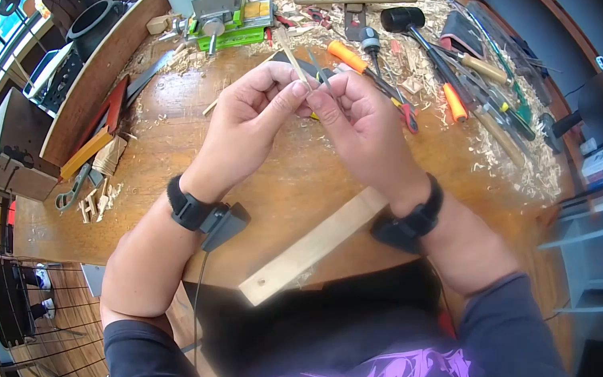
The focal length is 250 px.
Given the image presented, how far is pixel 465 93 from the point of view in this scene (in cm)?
34.7

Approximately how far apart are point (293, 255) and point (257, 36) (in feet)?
1.345

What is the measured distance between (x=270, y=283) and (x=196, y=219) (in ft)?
0.387

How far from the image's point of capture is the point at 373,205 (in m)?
0.315

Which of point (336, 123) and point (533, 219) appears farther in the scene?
point (533, 219)

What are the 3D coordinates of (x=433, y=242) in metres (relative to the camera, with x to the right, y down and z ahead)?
(0.164, 0.067, 0.270)

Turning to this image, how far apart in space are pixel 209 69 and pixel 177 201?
29.1 centimetres

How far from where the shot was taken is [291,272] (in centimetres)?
28.6

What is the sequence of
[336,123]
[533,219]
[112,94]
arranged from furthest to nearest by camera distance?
[112,94]
[533,219]
[336,123]

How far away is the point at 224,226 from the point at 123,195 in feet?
0.751

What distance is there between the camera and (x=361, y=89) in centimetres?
22.3

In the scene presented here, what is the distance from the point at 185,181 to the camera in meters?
0.235

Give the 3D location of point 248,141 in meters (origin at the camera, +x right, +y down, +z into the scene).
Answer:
(-0.049, -0.044, 0.223)

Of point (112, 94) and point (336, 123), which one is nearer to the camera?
point (336, 123)

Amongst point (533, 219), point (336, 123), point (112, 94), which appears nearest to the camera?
point (336, 123)

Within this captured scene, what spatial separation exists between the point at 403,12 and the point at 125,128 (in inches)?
23.46

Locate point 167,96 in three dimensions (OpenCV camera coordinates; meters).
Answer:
(-0.250, -0.173, 0.387)

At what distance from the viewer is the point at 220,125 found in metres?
0.221

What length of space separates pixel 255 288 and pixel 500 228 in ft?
1.383

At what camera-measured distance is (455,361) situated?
211 millimetres

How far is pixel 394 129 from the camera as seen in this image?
228mm

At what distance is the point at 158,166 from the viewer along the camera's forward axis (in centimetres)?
35.2
